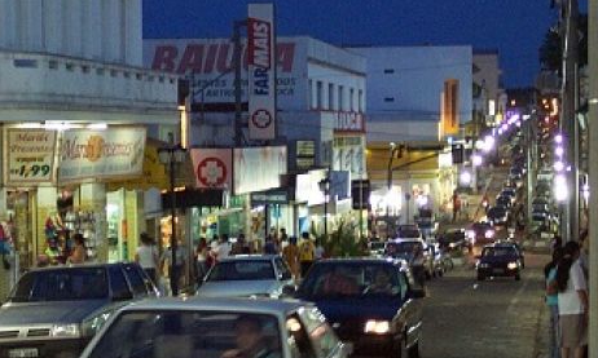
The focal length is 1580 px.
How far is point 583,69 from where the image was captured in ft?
206

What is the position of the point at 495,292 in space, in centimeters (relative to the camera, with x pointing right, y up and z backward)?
(565, -328, -4567)

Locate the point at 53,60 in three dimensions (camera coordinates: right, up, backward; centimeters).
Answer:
(-470, 228, -3036)

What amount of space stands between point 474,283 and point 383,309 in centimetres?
3309

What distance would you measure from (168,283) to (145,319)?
24.7 meters

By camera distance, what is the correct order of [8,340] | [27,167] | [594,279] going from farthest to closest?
[27,167] → [8,340] → [594,279]

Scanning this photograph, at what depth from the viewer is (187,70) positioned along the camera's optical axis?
78.5 m

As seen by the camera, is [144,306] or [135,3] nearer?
[144,306]

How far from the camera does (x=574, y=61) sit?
3785cm

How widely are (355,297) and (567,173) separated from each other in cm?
2242

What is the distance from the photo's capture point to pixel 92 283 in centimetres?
2172

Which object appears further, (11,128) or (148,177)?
(148,177)

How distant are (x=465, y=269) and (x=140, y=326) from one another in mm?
60546

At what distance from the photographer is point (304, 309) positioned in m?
12.4

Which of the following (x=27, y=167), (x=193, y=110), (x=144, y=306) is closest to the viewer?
(x=144, y=306)

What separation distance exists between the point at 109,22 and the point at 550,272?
18.5 metres

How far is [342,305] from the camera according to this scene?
21.1m

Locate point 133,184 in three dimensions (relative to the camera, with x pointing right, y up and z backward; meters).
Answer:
(-4.09, -0.13, -39.21)

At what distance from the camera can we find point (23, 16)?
3229cm

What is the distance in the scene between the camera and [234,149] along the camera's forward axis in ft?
156

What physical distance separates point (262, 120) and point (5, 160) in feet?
85.5

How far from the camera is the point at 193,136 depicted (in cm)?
6019

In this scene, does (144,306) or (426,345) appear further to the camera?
(426,345)
